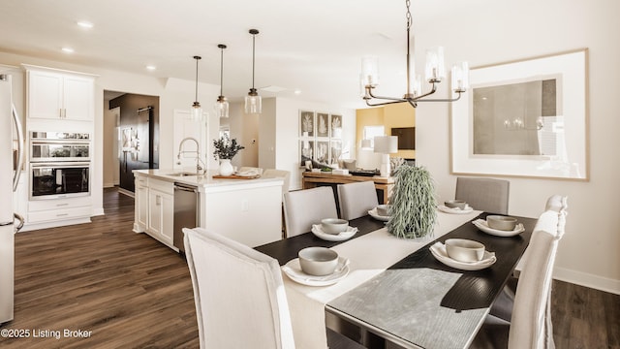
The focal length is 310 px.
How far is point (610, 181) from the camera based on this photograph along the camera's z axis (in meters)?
2.58

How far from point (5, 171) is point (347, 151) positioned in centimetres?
939

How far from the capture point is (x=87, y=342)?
190 cm

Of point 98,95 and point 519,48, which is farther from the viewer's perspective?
point 98,95

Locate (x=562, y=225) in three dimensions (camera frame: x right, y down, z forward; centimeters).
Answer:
(97, 20, 119)

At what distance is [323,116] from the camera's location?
32.0ft

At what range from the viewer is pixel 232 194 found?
3121mm

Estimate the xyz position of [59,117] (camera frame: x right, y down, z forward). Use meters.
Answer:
(-3.83, -0.87, 4.75)

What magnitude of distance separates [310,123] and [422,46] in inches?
232

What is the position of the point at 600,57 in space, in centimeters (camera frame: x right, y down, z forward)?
(243, -98, 260)

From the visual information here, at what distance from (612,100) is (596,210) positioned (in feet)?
3.04

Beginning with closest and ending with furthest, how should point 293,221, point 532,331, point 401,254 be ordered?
point 532,331, point 401,254, point 293,221

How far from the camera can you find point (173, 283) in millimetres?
2762

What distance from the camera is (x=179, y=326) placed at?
2.09m

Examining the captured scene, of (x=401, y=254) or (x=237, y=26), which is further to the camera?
(x=237, y=26)

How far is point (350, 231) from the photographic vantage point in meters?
1.75

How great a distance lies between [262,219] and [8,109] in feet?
7.17

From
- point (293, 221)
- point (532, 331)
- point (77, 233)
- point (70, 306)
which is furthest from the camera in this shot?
point (77, 233)

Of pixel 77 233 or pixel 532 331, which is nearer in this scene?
pixel 532 331

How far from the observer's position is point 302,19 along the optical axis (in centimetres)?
348

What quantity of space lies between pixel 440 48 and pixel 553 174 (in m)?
1.83

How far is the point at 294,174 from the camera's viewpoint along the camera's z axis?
893 cm

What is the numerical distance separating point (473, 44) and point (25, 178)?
20.1 ft
